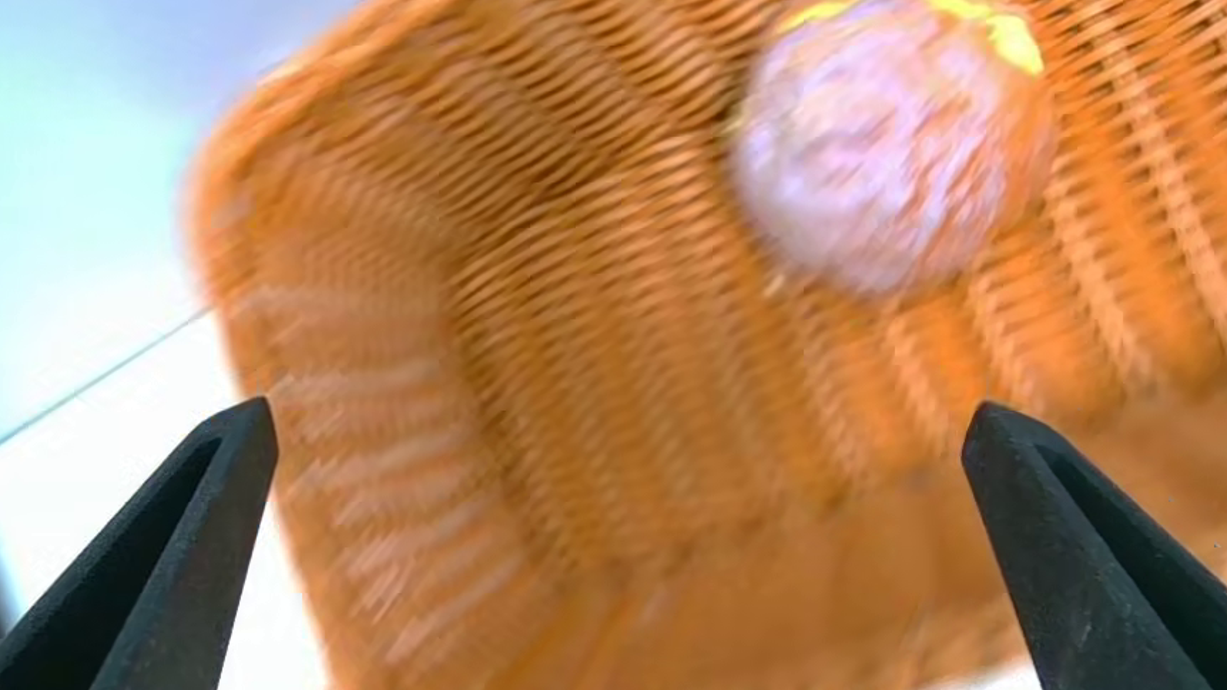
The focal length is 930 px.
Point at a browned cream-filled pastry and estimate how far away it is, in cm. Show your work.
Position in the image: (894, 130)
Endpoints: (754, 76), (1046, 180)
Size in the image = sqrt((1046 - 754)**2 + (180 - 76)**2) = 310 px
True size ~ 7.6 cm
Distance = focal length * true size / size in the image = 930 * 7.6 / 310 = 22.8 cm
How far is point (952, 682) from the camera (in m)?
0.181
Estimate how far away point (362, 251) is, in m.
0.286
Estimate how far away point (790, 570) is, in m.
0.245
